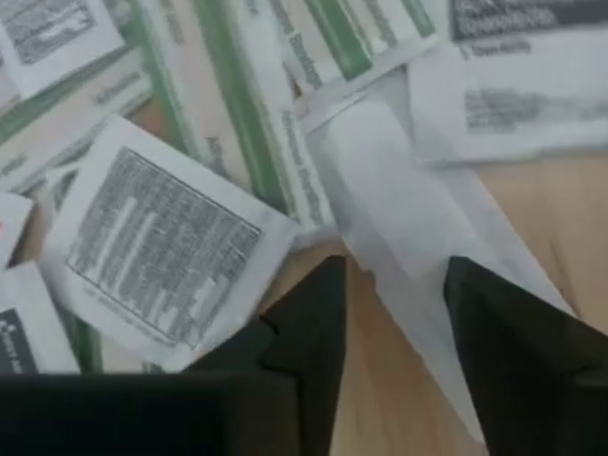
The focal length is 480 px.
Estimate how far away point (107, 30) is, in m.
0.12
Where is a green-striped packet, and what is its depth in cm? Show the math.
Pixel: (204, 35)
Endpoints: (159, 106), (283, 69)
Apparent size = sqrt((283 - 159)^2 + (106 - 69)^2) = 129 px
Physical size ≈ 3.2 cm
Distance from the camera = focal length * physical size / apparent size = 480 * 3.2 / 129 = 11.9 cm
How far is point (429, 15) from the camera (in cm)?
10.8
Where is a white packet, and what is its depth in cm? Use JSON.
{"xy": [536, 87], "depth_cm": 10.4}
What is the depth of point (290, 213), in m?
0.11
